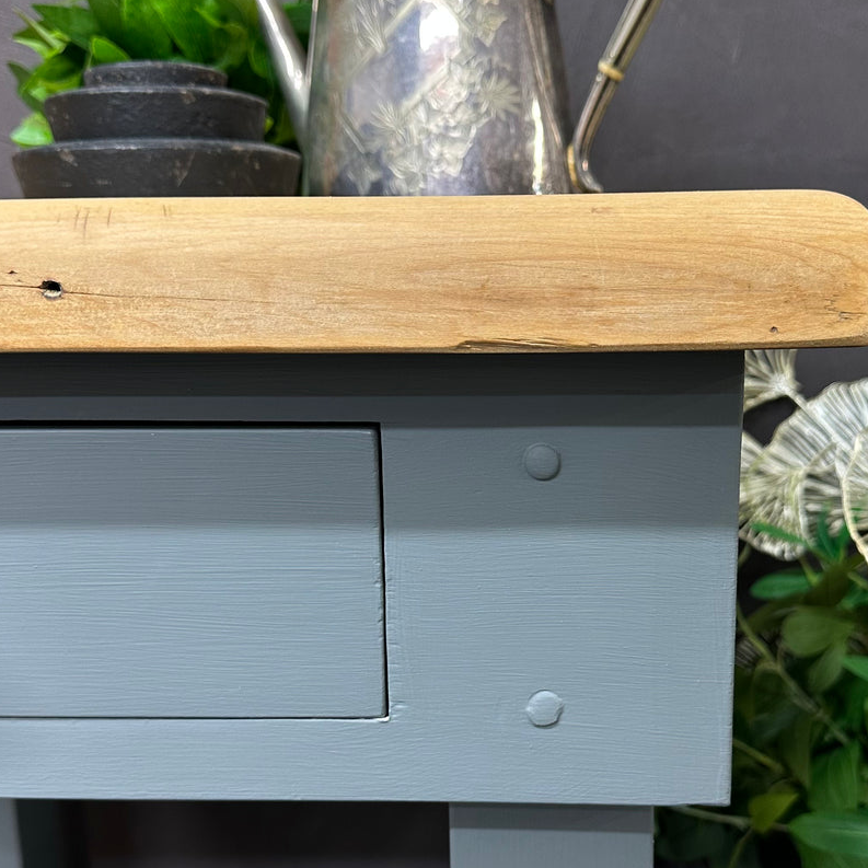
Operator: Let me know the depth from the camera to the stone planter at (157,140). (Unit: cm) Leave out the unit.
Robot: 67.1
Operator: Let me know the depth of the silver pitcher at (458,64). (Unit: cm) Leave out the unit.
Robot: 72.1
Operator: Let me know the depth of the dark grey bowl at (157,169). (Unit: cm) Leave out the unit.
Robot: 66.3
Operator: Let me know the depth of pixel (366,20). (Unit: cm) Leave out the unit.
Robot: 73.0
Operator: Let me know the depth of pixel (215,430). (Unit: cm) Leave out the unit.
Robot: 59.7
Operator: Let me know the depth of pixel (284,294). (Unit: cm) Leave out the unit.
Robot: 54.3
